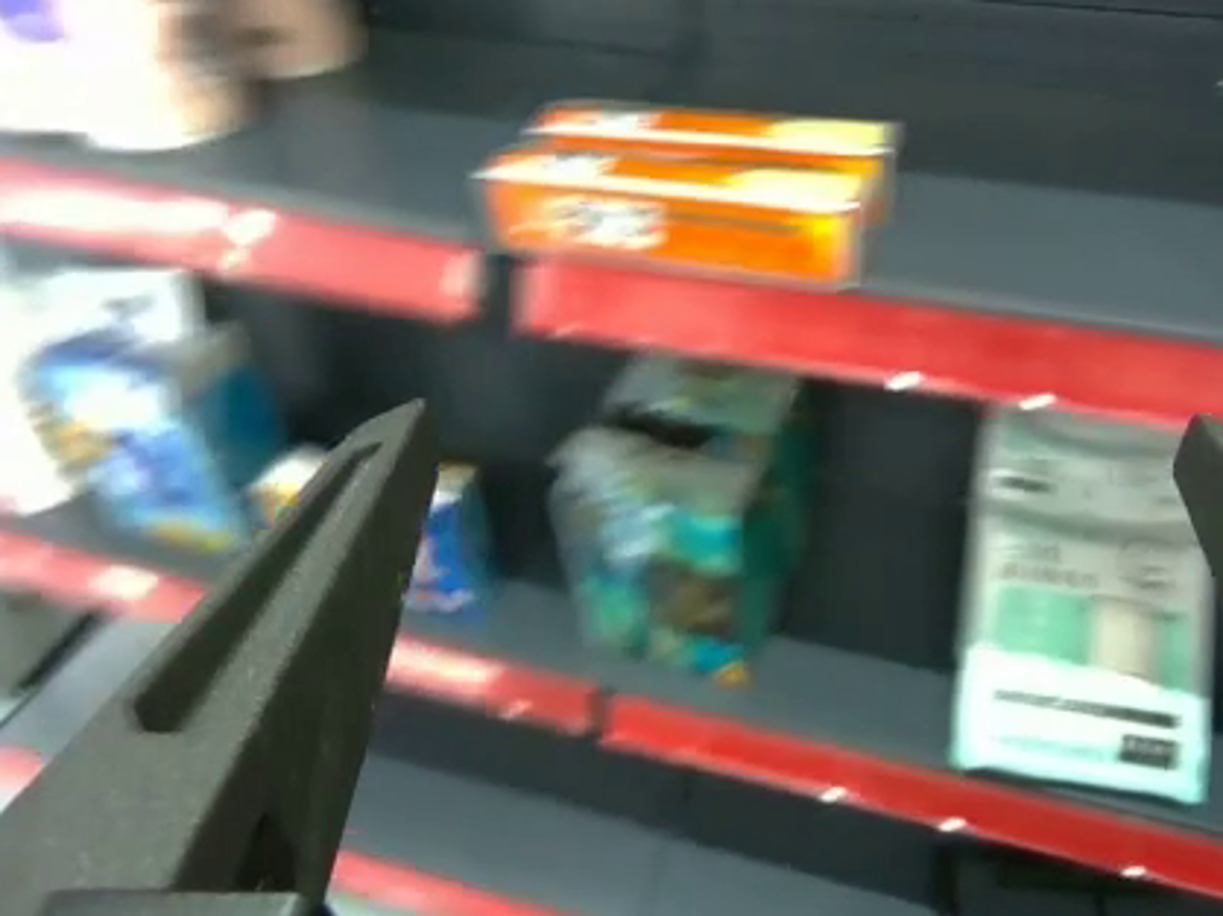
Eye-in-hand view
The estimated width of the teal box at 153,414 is 213 mm.
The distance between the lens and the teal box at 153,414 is 747 mm.
